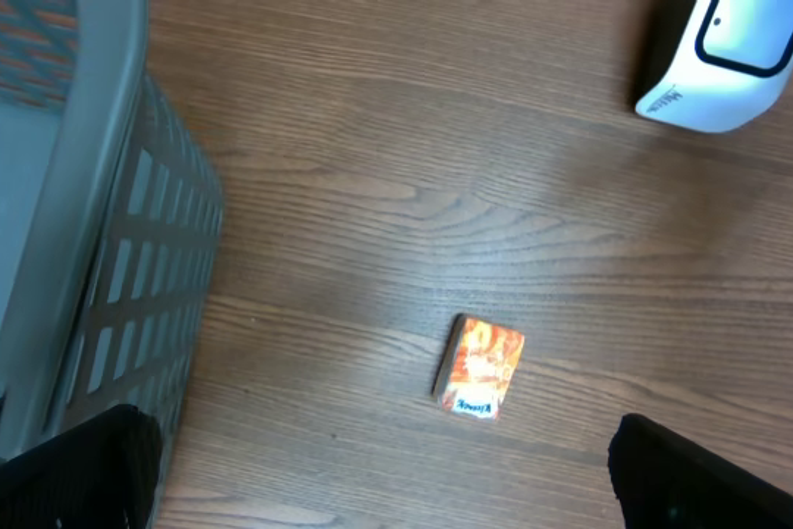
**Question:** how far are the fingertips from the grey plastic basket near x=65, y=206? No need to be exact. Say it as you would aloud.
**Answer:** nine centimetres

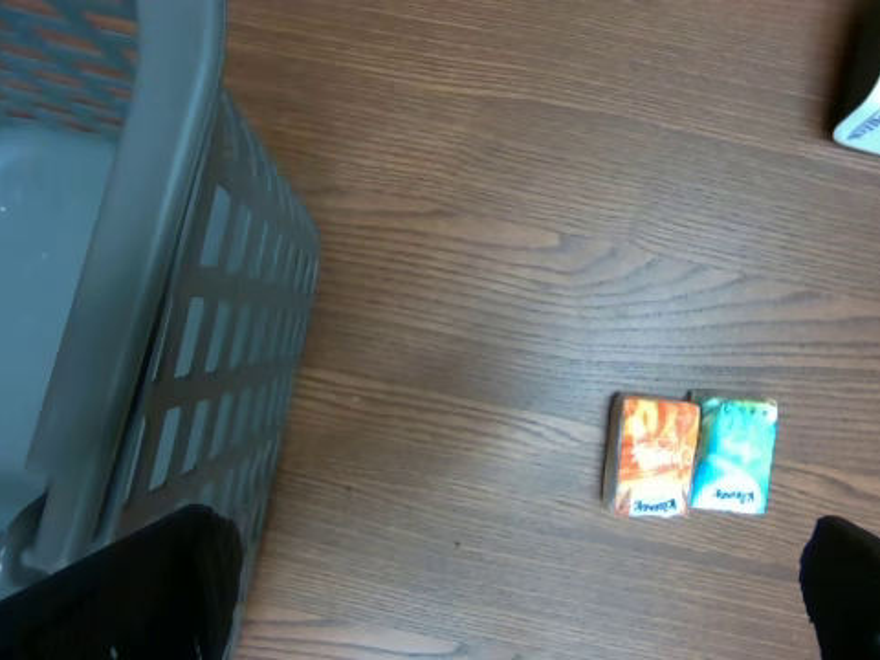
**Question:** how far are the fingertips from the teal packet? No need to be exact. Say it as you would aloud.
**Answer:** thirty-two centimetres

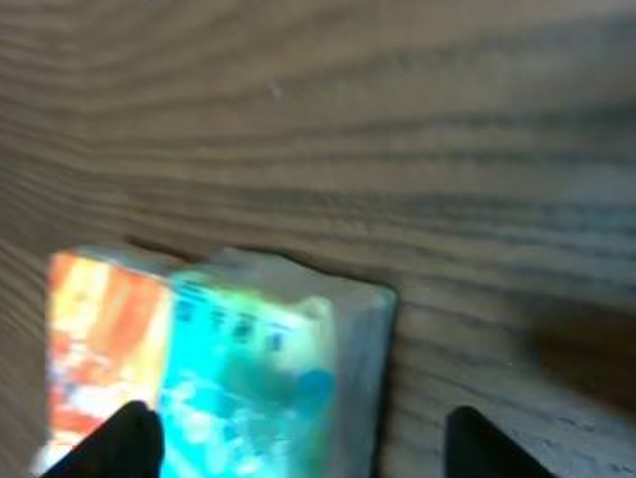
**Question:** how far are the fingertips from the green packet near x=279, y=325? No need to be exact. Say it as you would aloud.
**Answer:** two centimetres

